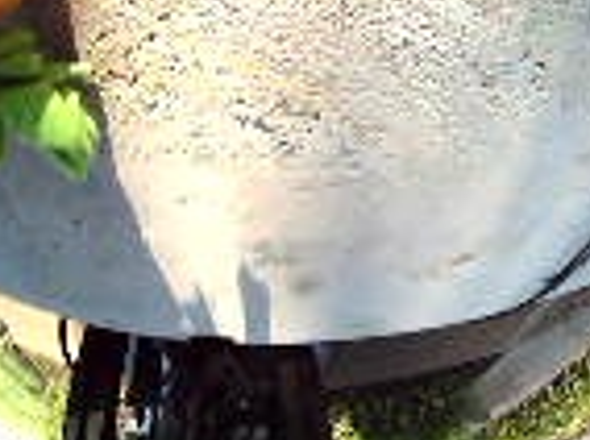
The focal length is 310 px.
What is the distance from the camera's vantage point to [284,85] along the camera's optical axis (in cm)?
13.4

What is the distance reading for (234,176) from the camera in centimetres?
16.8

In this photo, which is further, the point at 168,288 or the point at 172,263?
the point at 168,288

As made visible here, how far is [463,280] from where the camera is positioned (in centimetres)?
27.1

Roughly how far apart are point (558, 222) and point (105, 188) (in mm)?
359

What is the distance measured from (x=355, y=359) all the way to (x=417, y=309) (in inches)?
55.43

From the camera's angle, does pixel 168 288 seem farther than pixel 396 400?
No

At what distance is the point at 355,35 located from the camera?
0.119 m

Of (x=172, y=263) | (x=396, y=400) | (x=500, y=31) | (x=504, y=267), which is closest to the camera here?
(x=500, y=31)

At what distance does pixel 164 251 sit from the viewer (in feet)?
0.677

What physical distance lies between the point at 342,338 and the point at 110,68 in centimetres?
29.2

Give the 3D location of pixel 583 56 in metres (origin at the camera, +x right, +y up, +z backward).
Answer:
(0.182, 0.093, -0.123)

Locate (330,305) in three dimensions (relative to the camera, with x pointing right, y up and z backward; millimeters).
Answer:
(27, -70, -264)

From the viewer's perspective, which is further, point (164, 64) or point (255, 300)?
point (255, 300)

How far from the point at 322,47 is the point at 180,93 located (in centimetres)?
6.7

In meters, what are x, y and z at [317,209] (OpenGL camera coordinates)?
(0.013, 0.006, -0.188)

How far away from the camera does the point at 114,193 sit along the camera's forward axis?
17.3cm

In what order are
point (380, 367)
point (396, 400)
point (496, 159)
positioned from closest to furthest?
point (496, 159)
point (380, 367)
point (396, 400)

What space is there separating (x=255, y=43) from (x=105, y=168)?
0.105 m

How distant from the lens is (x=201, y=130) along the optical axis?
0.486ft

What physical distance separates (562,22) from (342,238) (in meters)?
0.195

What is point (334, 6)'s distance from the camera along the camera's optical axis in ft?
0.361

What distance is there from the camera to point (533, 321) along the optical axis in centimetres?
175.5
